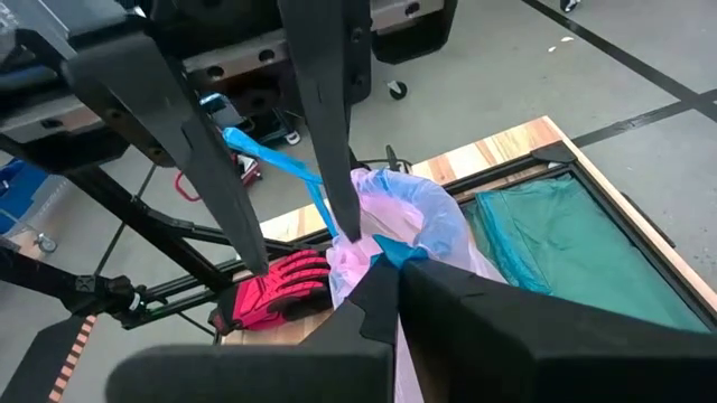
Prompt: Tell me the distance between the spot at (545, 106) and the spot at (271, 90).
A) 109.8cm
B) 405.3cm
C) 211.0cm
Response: C

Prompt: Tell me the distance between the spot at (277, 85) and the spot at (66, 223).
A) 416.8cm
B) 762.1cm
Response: A

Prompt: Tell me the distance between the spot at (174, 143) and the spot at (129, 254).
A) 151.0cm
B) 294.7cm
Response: B

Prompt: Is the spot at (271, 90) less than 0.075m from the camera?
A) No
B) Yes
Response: A

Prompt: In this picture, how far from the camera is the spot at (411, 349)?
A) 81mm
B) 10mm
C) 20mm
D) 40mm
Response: A

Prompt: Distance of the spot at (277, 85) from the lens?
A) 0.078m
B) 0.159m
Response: B

